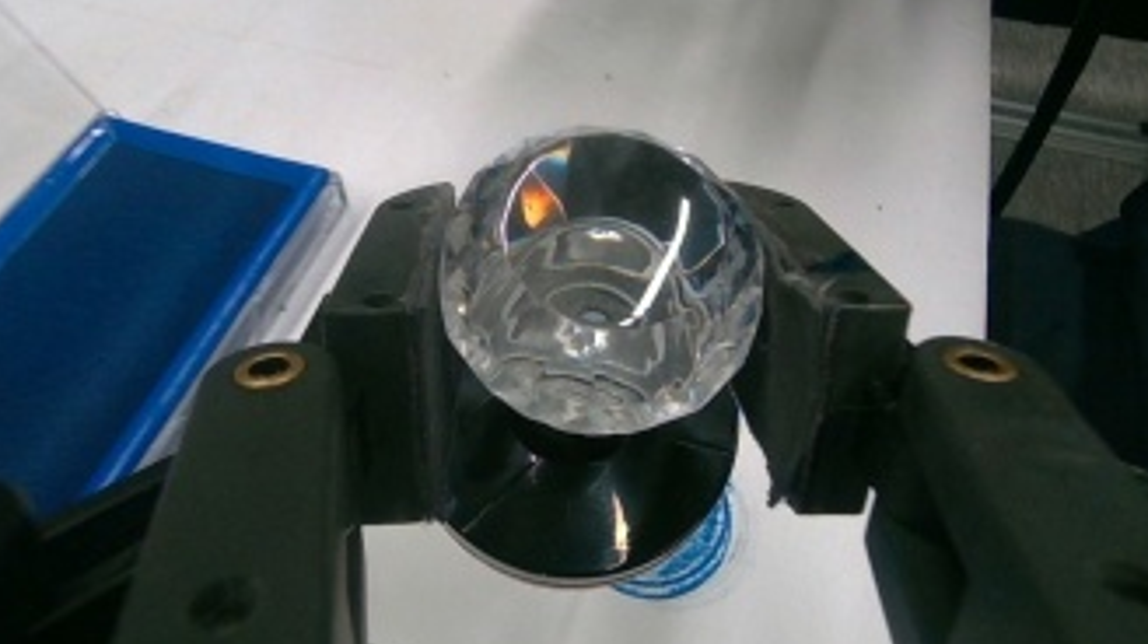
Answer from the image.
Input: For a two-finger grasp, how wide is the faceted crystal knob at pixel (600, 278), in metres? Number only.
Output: 0.032
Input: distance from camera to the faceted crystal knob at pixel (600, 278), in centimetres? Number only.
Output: 7.6
